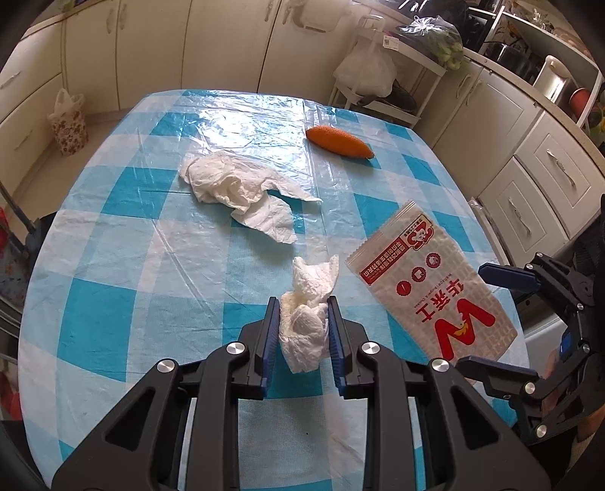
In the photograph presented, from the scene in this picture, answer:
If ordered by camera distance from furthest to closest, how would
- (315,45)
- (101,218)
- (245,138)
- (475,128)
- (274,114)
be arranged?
(315,45)
(475,128)
(274,114)
(245,138)
(101,218)

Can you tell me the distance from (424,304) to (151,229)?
0.199 meters

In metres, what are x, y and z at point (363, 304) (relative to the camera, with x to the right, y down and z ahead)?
(0.044, 0.041, 0.155)

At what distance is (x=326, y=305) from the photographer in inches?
4.34

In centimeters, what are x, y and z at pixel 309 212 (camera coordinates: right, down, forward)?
(0.7, -2.7, 19.0)

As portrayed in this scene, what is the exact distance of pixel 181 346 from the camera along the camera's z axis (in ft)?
0.352

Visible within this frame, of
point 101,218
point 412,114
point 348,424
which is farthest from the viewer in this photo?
point 412,114

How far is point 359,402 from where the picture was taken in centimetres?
11.4

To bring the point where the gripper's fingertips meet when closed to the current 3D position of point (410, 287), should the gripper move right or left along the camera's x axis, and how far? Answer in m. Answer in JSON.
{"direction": "right", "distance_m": 0.077}

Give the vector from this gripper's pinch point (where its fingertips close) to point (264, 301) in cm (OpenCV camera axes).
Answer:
(-2.2, 0.0, 0.7)

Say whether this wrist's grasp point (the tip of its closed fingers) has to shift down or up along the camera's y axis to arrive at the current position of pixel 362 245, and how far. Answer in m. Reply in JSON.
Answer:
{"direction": "up", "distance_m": 0.035}

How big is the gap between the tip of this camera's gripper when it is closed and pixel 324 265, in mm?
27

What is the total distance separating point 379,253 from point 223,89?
1.091 meters

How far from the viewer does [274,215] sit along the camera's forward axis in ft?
0.548

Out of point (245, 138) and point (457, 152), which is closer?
point (245, 138)

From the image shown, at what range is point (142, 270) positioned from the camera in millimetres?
123

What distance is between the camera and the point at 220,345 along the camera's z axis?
0.115 m

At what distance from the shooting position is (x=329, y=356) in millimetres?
102

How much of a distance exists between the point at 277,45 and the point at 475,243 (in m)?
1.011

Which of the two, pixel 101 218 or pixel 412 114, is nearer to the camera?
pixel 101 218

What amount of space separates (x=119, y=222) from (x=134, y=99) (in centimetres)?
117.7

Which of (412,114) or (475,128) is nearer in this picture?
(475,128)

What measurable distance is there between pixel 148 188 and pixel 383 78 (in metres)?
0.868

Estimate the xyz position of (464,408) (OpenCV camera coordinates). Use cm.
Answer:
(5.1, 5.0, 4.5)

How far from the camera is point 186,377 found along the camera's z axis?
6.7 cm

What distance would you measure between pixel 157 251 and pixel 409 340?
0.186 metres

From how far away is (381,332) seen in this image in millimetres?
146
